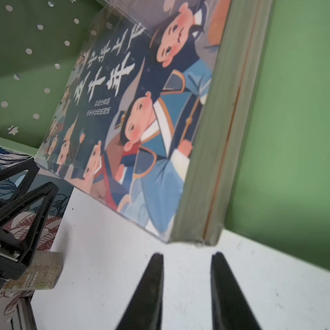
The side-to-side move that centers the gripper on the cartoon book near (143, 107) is 0.8 inches left.
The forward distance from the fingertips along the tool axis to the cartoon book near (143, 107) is 1.8 inches.
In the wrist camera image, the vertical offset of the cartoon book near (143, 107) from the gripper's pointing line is 1.8 inches up.
